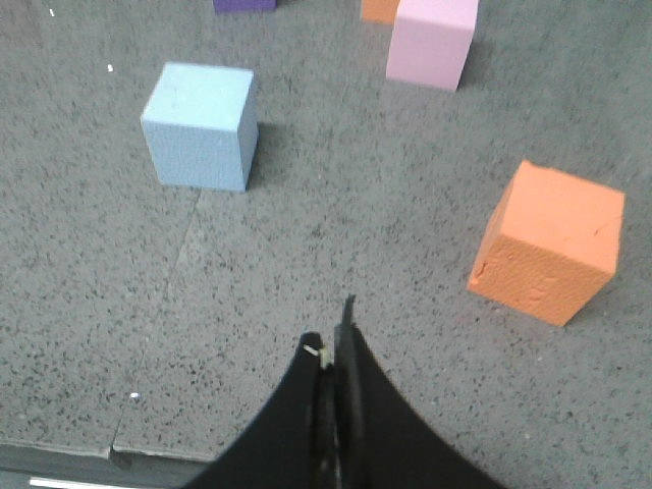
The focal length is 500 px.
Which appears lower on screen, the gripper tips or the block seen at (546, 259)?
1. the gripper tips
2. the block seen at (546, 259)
1

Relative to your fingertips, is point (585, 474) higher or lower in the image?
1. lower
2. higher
1

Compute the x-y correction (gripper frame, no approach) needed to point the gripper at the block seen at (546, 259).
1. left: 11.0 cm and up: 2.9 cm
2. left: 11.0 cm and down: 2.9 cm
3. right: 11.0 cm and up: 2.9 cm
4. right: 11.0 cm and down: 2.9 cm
4

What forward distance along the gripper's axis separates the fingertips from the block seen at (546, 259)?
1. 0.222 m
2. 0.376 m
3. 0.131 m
3

